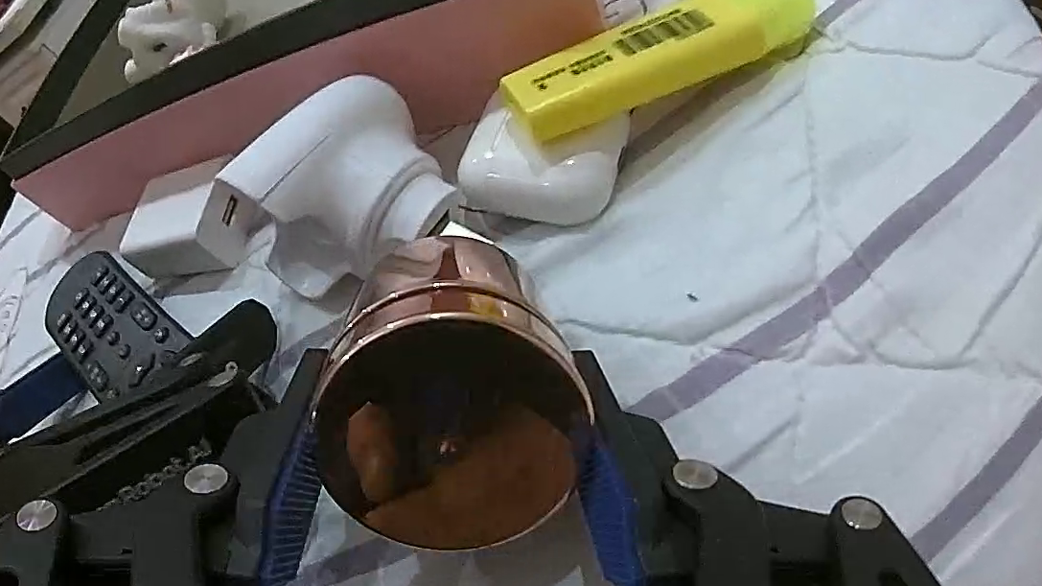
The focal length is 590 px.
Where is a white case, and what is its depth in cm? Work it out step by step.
Location: (543, 175)
Edge pixels: (464, 153), (617, 173)
Span in the image = sqrt((617 - 464)^2 + (173 - 153)^2) = 154 px
Physical span ≈ 4.1 cm
Depth = focal length * physical span / span in the image = 590 * 4.1 / 154 = 15.7 cm
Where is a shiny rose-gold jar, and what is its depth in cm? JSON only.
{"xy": [451, 394], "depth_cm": 8.7}
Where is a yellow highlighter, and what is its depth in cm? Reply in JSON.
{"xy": [659, 54], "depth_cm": 14.1}
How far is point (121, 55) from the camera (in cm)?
31.7
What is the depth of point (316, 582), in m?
0.12
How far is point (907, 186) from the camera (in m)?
0.11
